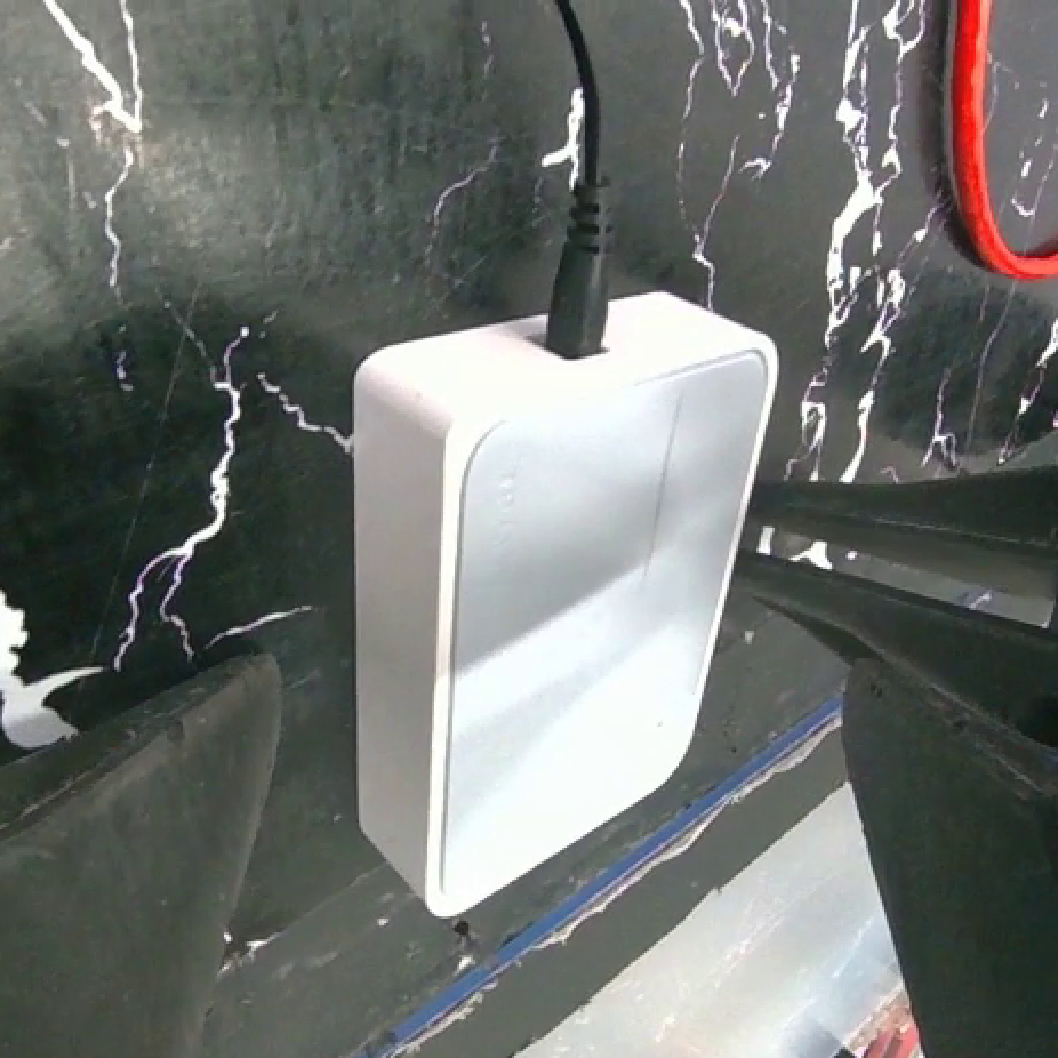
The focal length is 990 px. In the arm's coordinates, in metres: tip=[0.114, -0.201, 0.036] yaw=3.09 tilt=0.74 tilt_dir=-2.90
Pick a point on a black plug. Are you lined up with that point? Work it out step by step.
Black plug: pixel (574, 300)
Where the gripper would land if it went straight down: (525, 651)
Offset right in the image ≈ 0.017 m
Offset up in the image ≈ 0.049 m
Image right, in the arm's axes = (cos(yaw), sin(yaw)) = (cos(3.09), sin(3.09)) = (-0.999, 0.052)
Image up, in the arm's axes = (-sin(yaw), cos(yaw)) = (-0.052, -0.999)
Move = offset right × image right + offset up × image up = 0.017 × (-0.999, 0.052) + 0.049 × (-0.052, -0.999) = (-0.020, -0.048) m
Target = tip + move = (0.114, -0.201) + (-0.020, -0.048) = (0.094, -0.249) m
Distance to move = √((-0.020)² + (-0.048)²) = 0.052 m
Lined up (within 0.02 m)? 0.052 ≥ 0.02, so no
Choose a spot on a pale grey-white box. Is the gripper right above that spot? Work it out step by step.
Pale grey-white box: pixel (556, 595)
Where the gripper would land if it went straight down: (525, 651)
Offset right in the image ≈ 0.007 m
Offset up in the image ≈ 0.007 m
Image right, in the arm's axes = (cos(yaw), sin(yaw)) = (cos(3.09), sin(3.09)) = (-0.999, 0.052)
Image up, in the arm's axes = (-sin(yaw), cos(yaw)) = (-0.052, -0.999)
Move = offset right × image right + offset up × image up = 0.007 × (-0.999, 0.052) + 0.007 × (-0.052, -0.999) = (-0.007, -0.007) m
Target = tip + move = (0.114, -0.201) + (-0.007, -0.007) = (0.107, -0.208) m
Distance to move = √((-0.007)² + (-0.007)²) = 0.010 m
Lined up (within 0.02 m)? 0.010 < 0.02, so yes
